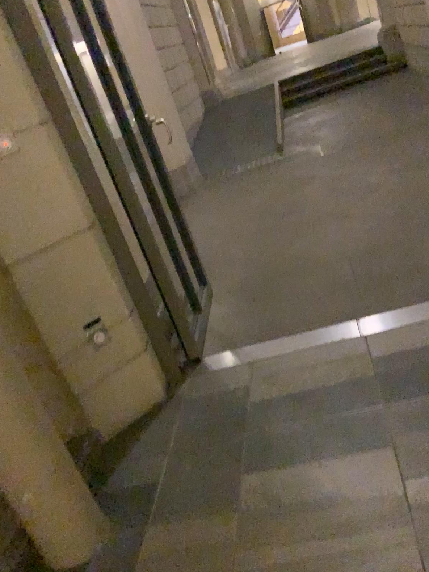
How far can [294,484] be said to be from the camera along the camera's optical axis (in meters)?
1.78

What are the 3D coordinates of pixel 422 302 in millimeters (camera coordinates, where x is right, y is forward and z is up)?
(929, 2551, -74)

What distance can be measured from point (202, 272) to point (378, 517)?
228 centimetres

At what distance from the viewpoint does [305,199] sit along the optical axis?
467 cm

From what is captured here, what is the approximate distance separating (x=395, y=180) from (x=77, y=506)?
3.42 meters

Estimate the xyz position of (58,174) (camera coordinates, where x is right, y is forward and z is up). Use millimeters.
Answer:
(-578, 2162, 412)

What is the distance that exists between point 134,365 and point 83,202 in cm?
70

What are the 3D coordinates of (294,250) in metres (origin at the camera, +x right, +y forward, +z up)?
(0.51, 3.67, 0.22)

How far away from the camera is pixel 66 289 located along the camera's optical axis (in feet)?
7.28

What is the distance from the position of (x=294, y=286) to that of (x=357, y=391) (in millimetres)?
1132

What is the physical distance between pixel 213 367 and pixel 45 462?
1.07 meters

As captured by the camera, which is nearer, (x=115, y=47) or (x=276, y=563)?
(x=276, y=563)

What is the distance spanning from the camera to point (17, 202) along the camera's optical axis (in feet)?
6.77

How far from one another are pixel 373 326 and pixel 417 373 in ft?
1.41

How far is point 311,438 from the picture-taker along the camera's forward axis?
1.95 meters

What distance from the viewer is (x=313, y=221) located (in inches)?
161

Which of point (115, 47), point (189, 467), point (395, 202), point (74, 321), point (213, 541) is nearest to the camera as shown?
point (213, 541)

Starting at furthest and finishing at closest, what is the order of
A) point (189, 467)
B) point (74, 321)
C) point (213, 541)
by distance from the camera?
point (74, 321) → point (189, 467) → point (213, 541)

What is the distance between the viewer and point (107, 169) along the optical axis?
242cm

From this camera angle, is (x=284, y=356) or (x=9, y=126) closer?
(x=9, y=126)

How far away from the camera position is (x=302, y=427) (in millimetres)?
2020

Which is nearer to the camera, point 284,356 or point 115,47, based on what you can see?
point 284,356

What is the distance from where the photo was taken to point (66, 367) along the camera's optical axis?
2.26m
